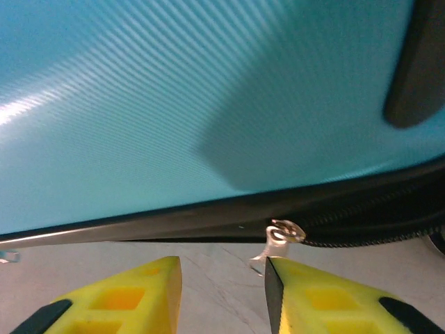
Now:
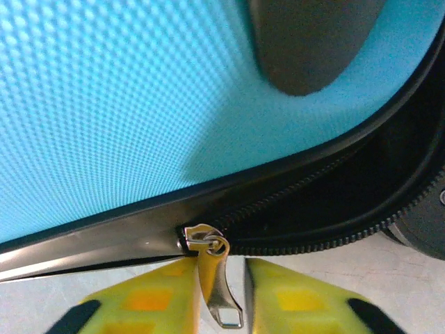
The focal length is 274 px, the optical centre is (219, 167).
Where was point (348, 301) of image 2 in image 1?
on the gripper
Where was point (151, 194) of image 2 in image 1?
[268, 187]
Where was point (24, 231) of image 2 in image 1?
[165, 205]
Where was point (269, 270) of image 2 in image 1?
on the gripper
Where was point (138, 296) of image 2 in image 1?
on the gripper
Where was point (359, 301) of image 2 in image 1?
on the gripper
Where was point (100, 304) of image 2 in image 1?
on the gripper
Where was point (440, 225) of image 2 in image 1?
out of view
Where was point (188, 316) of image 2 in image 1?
on the gripper
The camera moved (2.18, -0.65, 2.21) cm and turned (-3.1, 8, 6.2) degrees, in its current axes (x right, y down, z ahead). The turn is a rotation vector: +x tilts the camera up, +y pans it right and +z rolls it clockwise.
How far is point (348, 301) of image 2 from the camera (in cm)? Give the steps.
In image 1: it moves with the camera, so can't triangulate
Estimated depth: about 6.3 cm
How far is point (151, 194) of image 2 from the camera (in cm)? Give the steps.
In image 1: (268, 187)
Lens distortion: small
Without the rotation = (268, 187) rotated by (3.1, -8, -6.2) degrees = (230, 169)
Parallax in x = 230 - 151 = 79 px
Pixels from centre = 230 - 219 = 11 px
Depth = (focal length * move right - pixels from centre * move ahead) / parallax = (274 * 2.18 - 11 * 2.21) / 79 = (597.32 - 24.31) / 79 = 573.01 / 79 = 7.3 cm
